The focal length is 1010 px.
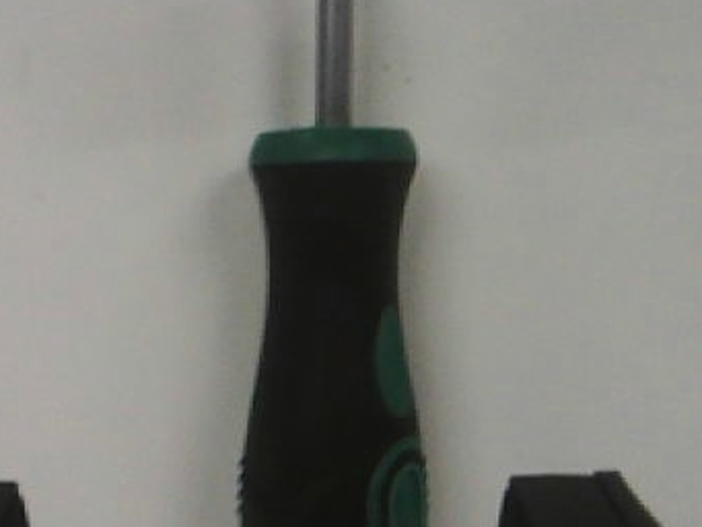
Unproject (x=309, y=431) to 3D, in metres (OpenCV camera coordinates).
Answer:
(-0.006, 0.026, 0.157)

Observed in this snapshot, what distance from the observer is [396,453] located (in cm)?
16.0

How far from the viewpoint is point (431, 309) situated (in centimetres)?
18.6

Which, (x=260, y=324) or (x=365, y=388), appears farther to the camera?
(x=260, y=324)

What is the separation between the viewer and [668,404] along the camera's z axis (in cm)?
19.0

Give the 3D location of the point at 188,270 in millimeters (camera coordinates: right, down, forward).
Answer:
(-29, 1, 181)

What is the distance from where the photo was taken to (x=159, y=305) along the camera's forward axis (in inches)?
7.16

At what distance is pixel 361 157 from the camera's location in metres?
0.156

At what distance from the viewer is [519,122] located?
7.21 inches

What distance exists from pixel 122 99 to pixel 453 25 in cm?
5.9

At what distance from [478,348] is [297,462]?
0.046 meters

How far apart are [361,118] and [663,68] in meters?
0.053

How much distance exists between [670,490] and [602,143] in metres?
0.065

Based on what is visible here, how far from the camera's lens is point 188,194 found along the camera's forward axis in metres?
0.180

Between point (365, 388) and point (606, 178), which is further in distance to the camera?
point (606, 178)

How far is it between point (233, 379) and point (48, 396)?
0.112 feet

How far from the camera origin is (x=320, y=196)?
15.7cm

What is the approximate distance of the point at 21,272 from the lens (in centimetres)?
17.9

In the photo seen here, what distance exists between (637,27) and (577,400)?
0.066 m

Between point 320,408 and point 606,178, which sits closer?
point 320,408

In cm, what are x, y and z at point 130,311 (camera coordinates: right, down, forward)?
(-4.0, 0.9, 18.2)
